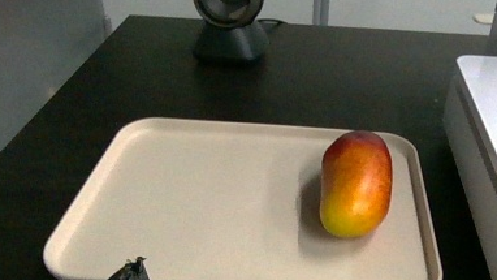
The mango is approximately 6 centimeters in width.
